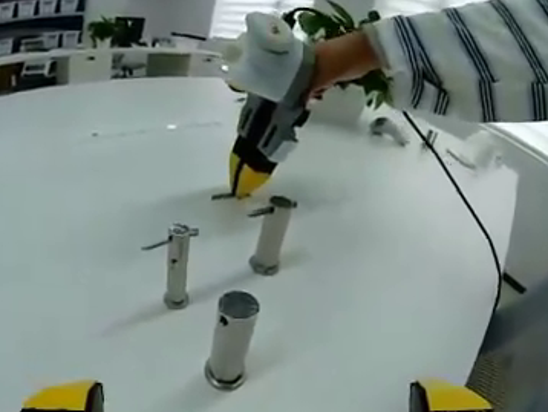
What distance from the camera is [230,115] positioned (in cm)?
71.6

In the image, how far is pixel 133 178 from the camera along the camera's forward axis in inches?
14.48

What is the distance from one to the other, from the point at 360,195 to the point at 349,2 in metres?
2.694

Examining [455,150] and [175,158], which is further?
[455,150]

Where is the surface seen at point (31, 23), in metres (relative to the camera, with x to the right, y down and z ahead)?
(-3.253, -2.707, 3.025)

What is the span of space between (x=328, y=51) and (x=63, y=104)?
645mm

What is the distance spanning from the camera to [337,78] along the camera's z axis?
0.299 m

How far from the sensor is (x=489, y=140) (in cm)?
115.6

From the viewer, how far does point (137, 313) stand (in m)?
0.201

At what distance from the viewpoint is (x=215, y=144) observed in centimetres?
52.2

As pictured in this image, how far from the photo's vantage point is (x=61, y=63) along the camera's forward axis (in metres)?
2.426

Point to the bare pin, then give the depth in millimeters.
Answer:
[233, 339], 148 millimeters

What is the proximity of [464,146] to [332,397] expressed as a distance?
4.431 ft

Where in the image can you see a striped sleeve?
(534, 40)

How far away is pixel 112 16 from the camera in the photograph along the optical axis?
12.552ft

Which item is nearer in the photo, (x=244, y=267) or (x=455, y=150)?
(x=244, y=267)

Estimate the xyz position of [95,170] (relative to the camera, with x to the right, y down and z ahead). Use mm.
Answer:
(-224, -50, 365)

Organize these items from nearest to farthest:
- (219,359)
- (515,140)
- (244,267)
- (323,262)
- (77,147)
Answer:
(219,359) → (244,267) → (323,262) → (77,147) → (515,140)

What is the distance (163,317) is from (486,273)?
0.400 m
